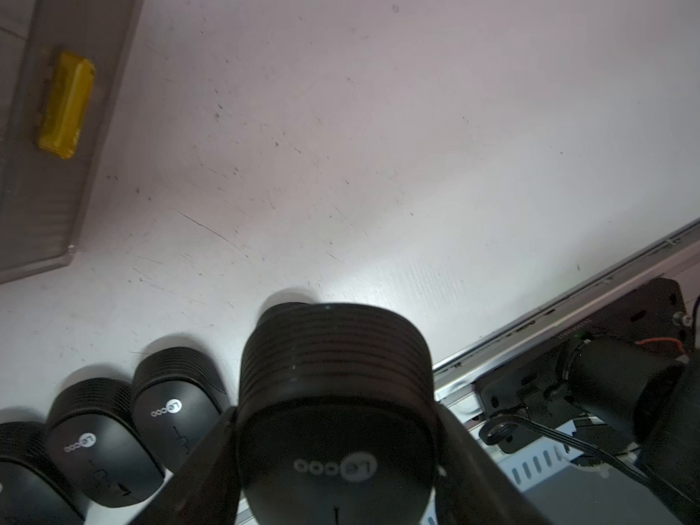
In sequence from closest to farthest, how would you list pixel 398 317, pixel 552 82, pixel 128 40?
pixel 398 317, pixel 128 40, pixel 552 82

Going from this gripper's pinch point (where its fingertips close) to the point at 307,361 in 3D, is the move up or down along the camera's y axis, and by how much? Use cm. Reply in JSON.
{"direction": "up", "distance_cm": 2.4}

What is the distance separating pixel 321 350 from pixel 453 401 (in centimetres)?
22.4

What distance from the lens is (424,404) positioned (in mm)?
80

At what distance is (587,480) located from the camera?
29.5 cm

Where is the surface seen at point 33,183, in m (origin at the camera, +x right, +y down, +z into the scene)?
(-0.177, -0.041, 0.153)

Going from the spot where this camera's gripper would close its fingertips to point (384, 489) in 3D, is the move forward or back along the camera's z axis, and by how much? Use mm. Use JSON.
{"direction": "back", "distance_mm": 18}

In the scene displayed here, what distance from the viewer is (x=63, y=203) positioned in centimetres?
17.9

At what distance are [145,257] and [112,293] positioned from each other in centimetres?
3.5

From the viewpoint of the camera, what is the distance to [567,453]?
0.29 m

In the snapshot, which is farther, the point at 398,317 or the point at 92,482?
the point at 92,482

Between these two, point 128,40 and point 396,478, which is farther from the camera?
point 128,40

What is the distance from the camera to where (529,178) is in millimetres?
253

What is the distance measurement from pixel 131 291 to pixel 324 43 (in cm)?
22.4

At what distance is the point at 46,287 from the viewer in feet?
0.66

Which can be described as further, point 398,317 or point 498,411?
point 498,411

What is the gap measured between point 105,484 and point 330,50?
0.34 metres

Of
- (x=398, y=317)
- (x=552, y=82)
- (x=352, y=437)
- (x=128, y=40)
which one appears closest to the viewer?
(x=352, y=437)

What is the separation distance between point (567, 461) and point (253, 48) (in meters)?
0.43

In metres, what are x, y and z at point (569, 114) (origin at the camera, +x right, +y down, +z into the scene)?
(0.181, -0.114, 0.251)

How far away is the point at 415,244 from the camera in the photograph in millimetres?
242

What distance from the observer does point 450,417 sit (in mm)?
83

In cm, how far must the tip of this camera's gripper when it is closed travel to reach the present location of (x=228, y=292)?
15.8

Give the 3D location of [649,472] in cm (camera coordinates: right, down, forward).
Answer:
(17.5, 11.6, 18.4)

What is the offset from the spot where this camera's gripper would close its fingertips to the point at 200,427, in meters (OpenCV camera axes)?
(-0.105, 0.064, 0.115)

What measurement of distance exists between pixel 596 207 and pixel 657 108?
0.300 feet

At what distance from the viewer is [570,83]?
0.814 ft
